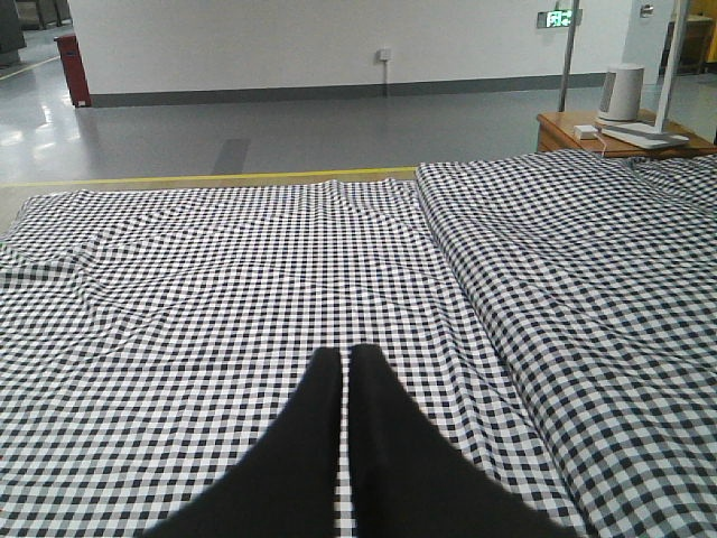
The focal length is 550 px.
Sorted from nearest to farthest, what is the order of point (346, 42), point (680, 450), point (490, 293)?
point (680, 450) < point (490, 293) < point (346, 42)

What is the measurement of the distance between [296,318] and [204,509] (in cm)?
86.4

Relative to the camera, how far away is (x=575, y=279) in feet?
2.822

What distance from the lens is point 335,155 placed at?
3260mm

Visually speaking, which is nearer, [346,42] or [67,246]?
[67,246]

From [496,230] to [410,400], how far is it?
0.994 m

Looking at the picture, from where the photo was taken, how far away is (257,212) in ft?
4.309

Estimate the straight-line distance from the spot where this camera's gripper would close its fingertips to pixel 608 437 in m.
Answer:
0.559

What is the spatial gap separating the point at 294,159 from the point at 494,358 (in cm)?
254.0

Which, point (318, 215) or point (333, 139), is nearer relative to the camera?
point (318, 215)

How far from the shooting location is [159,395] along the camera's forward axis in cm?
76.0

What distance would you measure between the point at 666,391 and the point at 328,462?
665 mm

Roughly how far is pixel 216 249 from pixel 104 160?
2510mm

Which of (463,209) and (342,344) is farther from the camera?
(463,209)

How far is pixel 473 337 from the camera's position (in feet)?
2.801

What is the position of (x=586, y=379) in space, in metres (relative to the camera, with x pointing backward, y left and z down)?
(-0.651, -0.280, 0.156)

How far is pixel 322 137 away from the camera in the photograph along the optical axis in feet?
11.702

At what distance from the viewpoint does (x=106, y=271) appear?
3.571 feet

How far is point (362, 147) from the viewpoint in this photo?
3.377 metres

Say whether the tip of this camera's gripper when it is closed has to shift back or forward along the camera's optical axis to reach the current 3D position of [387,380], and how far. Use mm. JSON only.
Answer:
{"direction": "back", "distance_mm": 23}

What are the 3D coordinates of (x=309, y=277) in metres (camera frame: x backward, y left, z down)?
(-1.036, 0.070, 0.060)

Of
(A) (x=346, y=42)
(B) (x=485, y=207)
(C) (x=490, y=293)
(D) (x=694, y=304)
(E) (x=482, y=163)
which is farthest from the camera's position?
(A) (x=346, y=42)

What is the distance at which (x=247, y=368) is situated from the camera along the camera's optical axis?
0.805 metres

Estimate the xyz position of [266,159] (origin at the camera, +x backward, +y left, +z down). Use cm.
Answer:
(-321.5, 47.2, -50.2)

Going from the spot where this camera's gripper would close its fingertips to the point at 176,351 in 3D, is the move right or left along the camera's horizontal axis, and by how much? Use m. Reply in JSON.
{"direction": "left", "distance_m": 0.262}

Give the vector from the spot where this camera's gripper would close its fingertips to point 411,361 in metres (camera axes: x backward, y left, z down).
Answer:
(-0.689, -0.094, 0.139)
